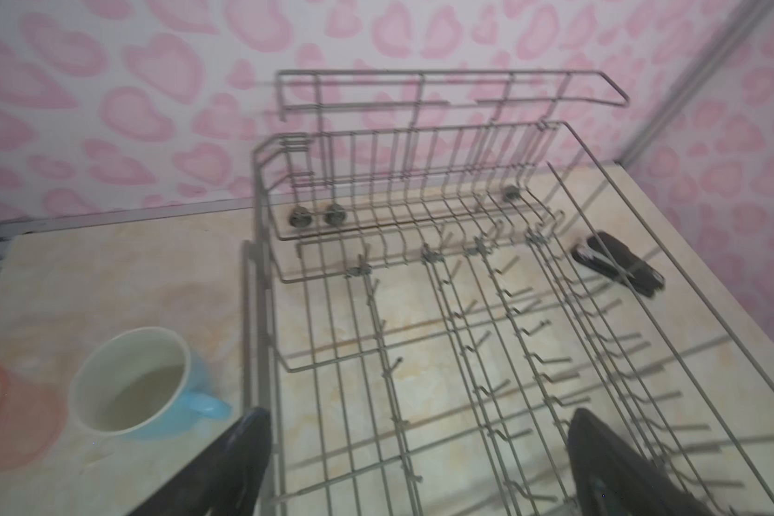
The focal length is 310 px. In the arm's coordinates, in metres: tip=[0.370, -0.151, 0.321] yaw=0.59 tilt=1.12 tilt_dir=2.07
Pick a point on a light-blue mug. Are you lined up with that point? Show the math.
Light-blue mug: pixel (140, 384)
Going straight down, the gripper lands at: (359, 481)
Gap right in the picture ≈ -0.234 m
Gap up in the picture ≈ 0.078 m
Picture right, in the arm's axes = (cos(yaw), sin(yaw)) = (cos(0.59), sin(0.59)) = (0.831, 0.556)
Picture up, in the arm's axes = (-sin(yaw), cos(yaw)) = (-0.556, 0.831)
Move = gap right · picture right + gap up · picture up = -0.234 · (0.831, 0.556) + 0.078 · (-0.556, 0.831) = (-0.238, -0.065) m
Goal = tip + move = (0.370, -0.151) + (-0.238, -0.065) = (0.132, -0.216) m
Length of the move = √((-0.238)² + (-0.065)²) = 0.247 m
Lined up (within 0.02 m)? 0.247 ≥ 0.02, so no
